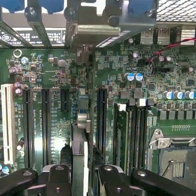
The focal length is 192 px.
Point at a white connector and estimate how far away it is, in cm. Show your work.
Position in the image: (6, 121)
Opposite edges: (6, 84), (10, 164)
Span in pixels = √((10 − 6)² + (164 − 84)²) = 80 px
Physical span ≈ 8.6 cm
Depth = focal length × physical span ÷ span in pixels = 192 × 8.6 ÷ 80 = 20.6 cm
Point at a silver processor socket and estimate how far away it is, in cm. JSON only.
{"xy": [176, 162], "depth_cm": 22.6}
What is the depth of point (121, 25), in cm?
10.3
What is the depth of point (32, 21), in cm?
10.0
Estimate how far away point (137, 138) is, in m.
0.220
